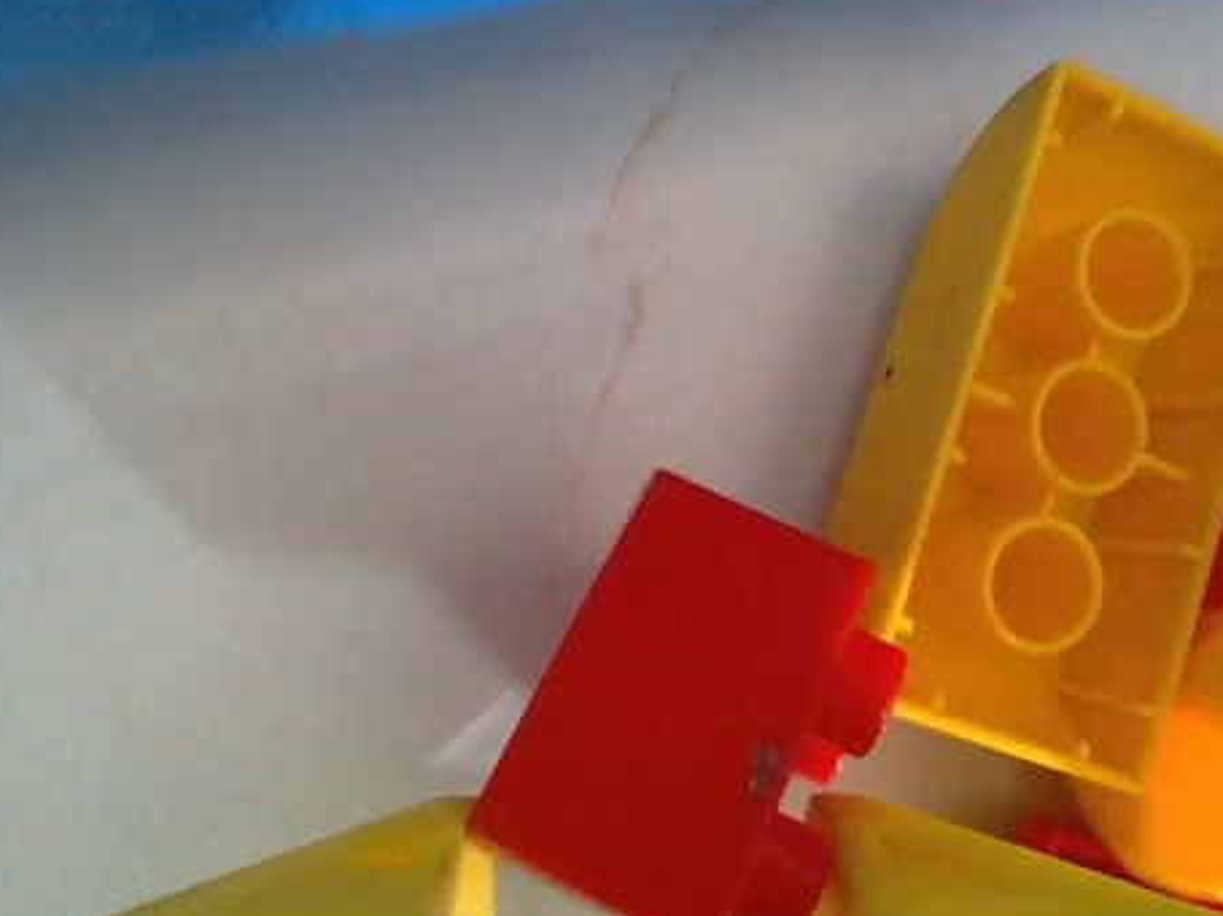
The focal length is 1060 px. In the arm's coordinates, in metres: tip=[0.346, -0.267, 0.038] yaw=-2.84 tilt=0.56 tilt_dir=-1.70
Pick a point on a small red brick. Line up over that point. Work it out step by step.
Small red brick: pixel (682, 715)
Spot straight below the gripper: (646, 850)
Error right in the image ≈ -0.001 m
Error up in the image ≈ 0.014 m
Image right, in the arm's axes = (cos(yaw), sin(yaw)) = (cos(-2.84), sin(-2.84)) = (-0.955, -0.297)
Image up, in the arm's axes = (-sin(yaw), cos(yaw)) = (0.297, -0.955)
Move = error right × image right + error up × image up = -0.001 × (-0.955, -0.297) + 0.014 × (0.297, -0.955) = (0.005, -0.013) m
New position = tip + move = (0.346, -0.267) + (0.005, -0.013) = (0.351, -0.280) m
Distance to move = √(0.005² + (-0.013)²) = 0.014 m
Lined up already (within 0.02 m)? 0.014 < 0.02, so yes
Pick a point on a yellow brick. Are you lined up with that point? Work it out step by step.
Yellow brick: pixel (1086, 418)
Spot straight below the gripper: (646, 850)
Error right in the image ≈ 0.043 m
Error up in the image ≈ 0.038 m
Image right, in the arm's axes = (cos(yaw), sin(yaw)) = (cos(-2.84), sin(-2.84)) = (-0.955, -0.297)
Image up, in the arm's axes = (-sin(yaw), cos(yaw)) = (0.297, -0.955)
Move = error right × image right + error up × image up = 0.043 × (-0.955, -0.297) + 0.038 × (0.297, -0.955) = (-0.030, -0.049) m
New position = tip + move = (0.346, -0.267) + (-0.030, -0.049) = (0.316, -0.316) m
Distance to move = √((-0.030)² + (-0.049)²) = 0.057 m
Lined up (within 0.02 m)? 0.057 ≥ 0.02, so no
